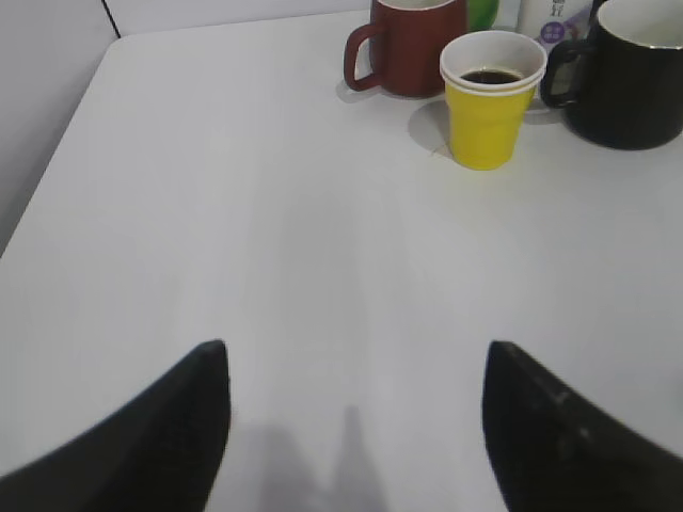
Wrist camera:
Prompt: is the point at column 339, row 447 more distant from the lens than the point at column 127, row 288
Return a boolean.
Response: false

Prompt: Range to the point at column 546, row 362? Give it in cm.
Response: approx. 30.1 centimetres

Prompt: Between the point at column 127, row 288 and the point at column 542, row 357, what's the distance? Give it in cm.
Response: approx. 27.4 centimetres

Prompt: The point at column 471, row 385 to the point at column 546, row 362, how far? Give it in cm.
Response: approx. 4.6 centimetres

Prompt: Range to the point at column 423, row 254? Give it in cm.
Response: approx. 36.0 centimetres

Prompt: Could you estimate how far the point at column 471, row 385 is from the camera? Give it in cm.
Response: approx. 29.6 centimetres

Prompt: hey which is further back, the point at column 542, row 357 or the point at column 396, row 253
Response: the point at column 396, row 253

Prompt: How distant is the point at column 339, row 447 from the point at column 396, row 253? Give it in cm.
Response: approx. 13.6 centimetres

